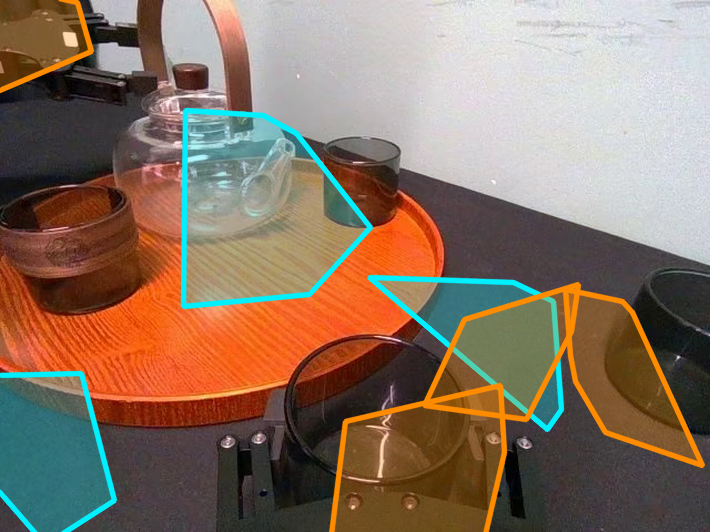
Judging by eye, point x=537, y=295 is 31.6 centimeters from the camera.
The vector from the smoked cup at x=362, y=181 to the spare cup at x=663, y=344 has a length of 23.4 centimeters.
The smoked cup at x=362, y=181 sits 35.8 centimeters from the camera.
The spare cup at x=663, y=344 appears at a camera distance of 21.2 centimeters.
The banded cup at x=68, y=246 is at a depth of 23.7 centimeters.
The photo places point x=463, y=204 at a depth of 44.5 centimeters.
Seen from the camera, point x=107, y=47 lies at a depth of 88.0 centimeters.
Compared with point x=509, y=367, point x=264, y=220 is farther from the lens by 9.8 centimeters.
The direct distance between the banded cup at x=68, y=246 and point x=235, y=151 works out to 13.2 centimeters.
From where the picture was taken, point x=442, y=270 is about 30.5 centimeters away.
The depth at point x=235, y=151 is 32.1 centimeters.
